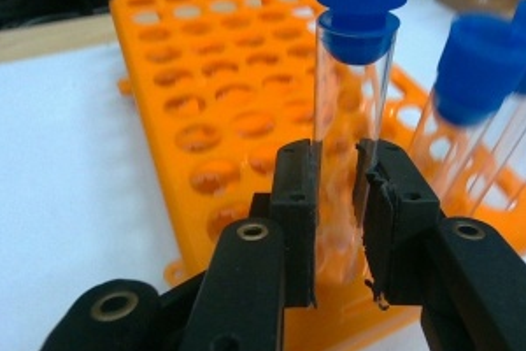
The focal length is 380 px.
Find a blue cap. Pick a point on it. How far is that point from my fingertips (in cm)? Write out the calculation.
Where the fingertips would meet: pixel (334, 185), depth ≈ 11.4 cm
Blue cap: pixel (491, 50), depth ≈ 6.9 cm
Ahead = object depth − fingertip depth = 6.9 − 11.4 = -4.5 cm
Right of the fingertips ≈ 2.5 cm
Down from the fingertips ≈ -2.7 cm
Total distance = √(ahead² + right² + down²) = √((-4.5)² + 2.5² + (-2.7)²) = 5.8 cm
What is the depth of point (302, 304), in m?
0.087
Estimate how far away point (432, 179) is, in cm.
8.4
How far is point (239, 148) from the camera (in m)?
0.148
